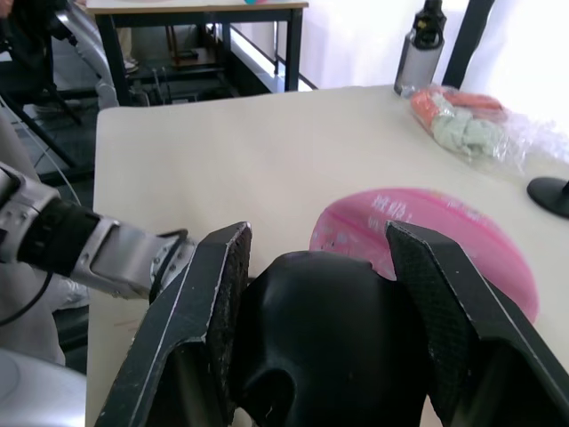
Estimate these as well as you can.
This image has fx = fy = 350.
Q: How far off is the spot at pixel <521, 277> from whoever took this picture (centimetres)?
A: 25.8
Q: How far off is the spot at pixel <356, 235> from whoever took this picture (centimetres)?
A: 32.0
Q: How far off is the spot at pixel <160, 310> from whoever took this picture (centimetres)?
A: 6.2
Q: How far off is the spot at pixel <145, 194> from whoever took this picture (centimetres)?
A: 51.5
